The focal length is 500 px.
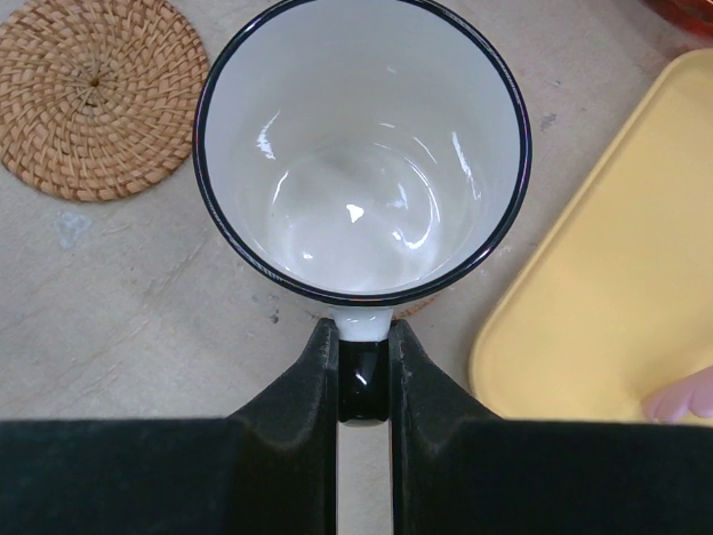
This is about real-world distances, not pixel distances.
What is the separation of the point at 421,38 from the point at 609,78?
159 mm

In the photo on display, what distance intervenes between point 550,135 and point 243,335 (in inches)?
6.96

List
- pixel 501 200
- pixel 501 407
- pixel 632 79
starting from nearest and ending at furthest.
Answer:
1. pixel 501 200
2. pixel 501 407
3. pixel 632 79

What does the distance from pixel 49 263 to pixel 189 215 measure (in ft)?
0.216

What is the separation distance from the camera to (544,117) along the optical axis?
9.67 inches

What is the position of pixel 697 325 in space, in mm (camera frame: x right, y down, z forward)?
(163, 28, 230)

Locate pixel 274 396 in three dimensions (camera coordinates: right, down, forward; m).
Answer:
(-0.015, 0.023, 0.089)

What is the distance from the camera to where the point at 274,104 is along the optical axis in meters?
0.147

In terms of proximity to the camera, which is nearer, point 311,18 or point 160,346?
point 311,18

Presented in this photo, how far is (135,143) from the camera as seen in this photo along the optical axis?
9.21 inches

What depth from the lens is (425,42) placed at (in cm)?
14.1

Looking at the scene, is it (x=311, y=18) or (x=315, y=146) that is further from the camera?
(x=315, y=146)

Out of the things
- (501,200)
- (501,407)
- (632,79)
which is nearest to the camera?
(501,200)

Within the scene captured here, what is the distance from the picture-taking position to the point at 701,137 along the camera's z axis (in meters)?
0.243

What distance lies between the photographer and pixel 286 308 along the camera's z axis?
0.751 feet

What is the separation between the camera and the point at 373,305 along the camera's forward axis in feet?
0.394

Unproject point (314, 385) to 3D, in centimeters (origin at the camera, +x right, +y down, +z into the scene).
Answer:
(-0.8, 2.2, 9.1)

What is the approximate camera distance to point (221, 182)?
0.131 m

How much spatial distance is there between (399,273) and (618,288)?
13.6cm

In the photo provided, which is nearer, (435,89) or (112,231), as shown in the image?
(435,89)

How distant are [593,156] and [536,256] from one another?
6.2 centimetres

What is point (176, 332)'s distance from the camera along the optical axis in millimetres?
226

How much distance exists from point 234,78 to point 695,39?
25.2 centimetres
